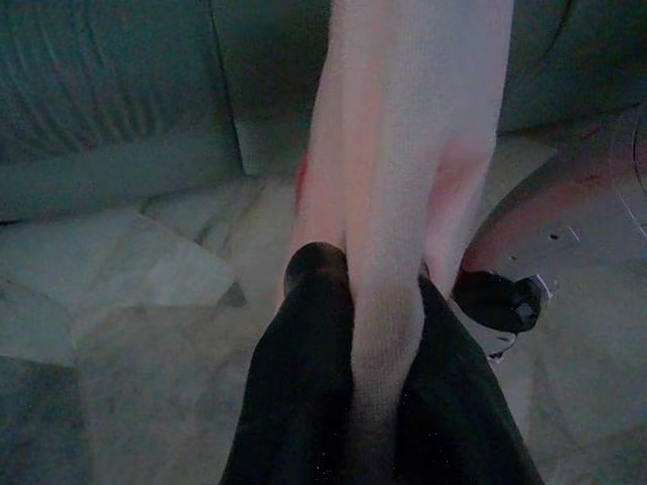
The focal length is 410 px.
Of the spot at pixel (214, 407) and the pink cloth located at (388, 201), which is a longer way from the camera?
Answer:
The spot at pixel (214, 407) is more distant.
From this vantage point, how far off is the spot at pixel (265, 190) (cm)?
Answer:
About 89 centimetres from the camera.
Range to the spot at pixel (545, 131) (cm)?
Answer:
100 centimetres, roughly.
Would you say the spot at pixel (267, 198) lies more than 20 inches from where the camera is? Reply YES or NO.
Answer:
YES.
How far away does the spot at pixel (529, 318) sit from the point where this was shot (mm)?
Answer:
Depth: 376 millimetres.
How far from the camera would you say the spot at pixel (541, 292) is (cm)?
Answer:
Maybe 38 centimetres.
